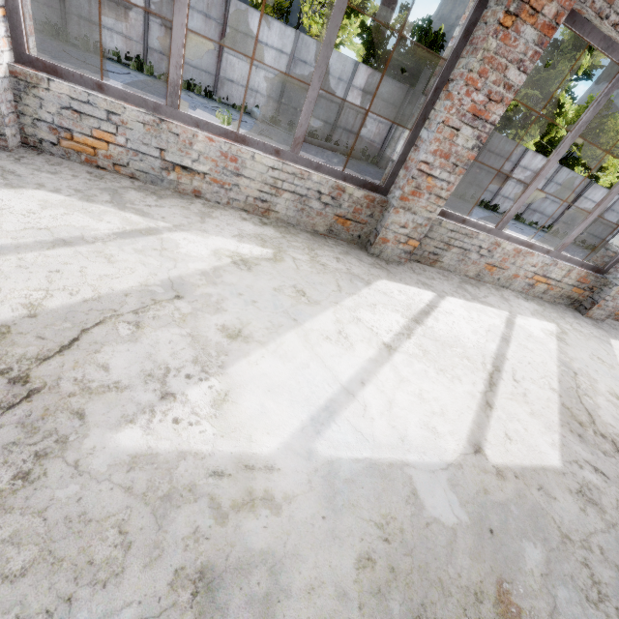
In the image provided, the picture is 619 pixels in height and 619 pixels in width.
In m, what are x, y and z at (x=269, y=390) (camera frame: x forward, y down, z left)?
(1.96, 0.51, 0.25)

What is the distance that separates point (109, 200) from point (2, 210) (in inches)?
31.0

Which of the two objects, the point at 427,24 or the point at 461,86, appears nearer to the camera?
the point at 461,86

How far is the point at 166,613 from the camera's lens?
3.59ft

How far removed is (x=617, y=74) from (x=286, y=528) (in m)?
5.44

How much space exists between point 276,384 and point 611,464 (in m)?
3.00

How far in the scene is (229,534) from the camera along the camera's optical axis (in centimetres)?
133

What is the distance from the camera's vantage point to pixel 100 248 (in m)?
2.38

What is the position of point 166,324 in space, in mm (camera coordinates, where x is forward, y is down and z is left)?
(2062, 100, 951)

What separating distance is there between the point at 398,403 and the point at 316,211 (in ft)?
8.46

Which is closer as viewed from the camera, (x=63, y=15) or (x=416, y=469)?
(x=416, y=469)

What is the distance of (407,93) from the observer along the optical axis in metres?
15.8

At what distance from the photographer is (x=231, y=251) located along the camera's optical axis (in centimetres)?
301

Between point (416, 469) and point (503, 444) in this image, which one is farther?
point (503, 444)

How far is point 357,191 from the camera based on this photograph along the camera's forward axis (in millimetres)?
3793

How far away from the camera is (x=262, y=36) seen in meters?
13.7

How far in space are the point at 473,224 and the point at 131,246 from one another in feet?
14.2

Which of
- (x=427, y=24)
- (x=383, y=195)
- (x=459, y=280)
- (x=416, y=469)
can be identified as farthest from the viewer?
(x=427, y=24)

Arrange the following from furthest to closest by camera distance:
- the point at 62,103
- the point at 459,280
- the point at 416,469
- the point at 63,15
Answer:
the point at 63,15 → the point at 459,280 → the point at 62,103 → the point at 416,469

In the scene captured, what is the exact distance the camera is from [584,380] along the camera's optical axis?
3676mm

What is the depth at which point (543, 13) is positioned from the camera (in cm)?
275

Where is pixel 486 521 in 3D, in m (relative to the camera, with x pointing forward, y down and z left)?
(1.82, 1.25, -1.04)

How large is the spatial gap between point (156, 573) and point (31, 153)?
151 inches
